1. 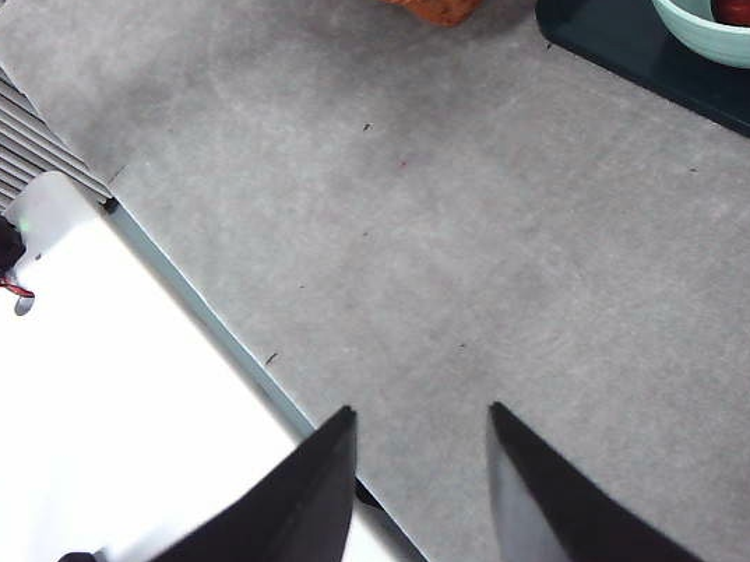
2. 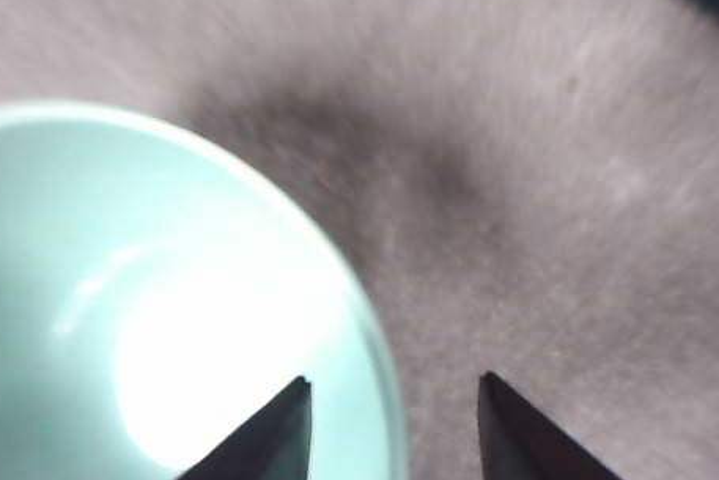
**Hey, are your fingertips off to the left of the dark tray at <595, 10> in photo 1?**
yep

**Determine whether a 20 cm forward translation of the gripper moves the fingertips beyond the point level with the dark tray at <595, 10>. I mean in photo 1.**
nope

